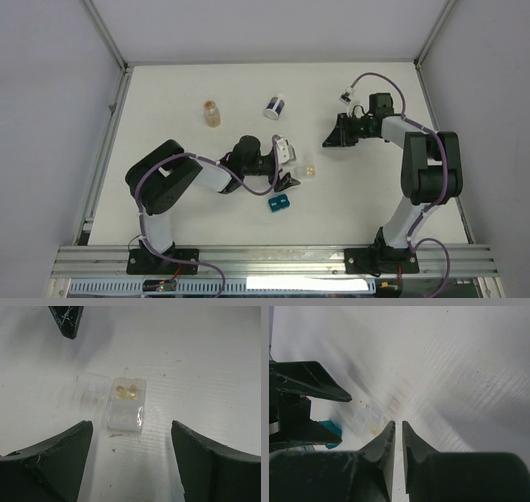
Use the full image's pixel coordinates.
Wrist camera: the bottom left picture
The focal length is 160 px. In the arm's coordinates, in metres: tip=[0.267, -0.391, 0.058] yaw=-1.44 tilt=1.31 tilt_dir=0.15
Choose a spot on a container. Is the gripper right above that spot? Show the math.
Container: at (126, 408)
Where the gripper would land: (133, 434)
Gap right in the image ≈ -0.009 m
Gap up in the image ≈ 0.031 m
Image right, in the arm's axes = (cos(yaw), sin(yaw)) = (cos(-1.44), sin(-1.44)) = (0.130, -0.991)
Image up, in the arm's axes = (-sin(yaw), cos(yaw)) = (0.991, 0.130)
Move = gap right × image right + gap up × image up = -0.009 × (0.130, -0.991) + 0.031 × (0.991, 0.130) = (0.030, 0.013) m
New position = tip + move = (0.267, -0.391) + (0.030, 0.013) = (0.297, -0.378) m
Length of the move = √(0.030² + 0.013²) = 0.033 m
Lined up (within 0.02 m)? 0.033 ≥ 0.02, so no
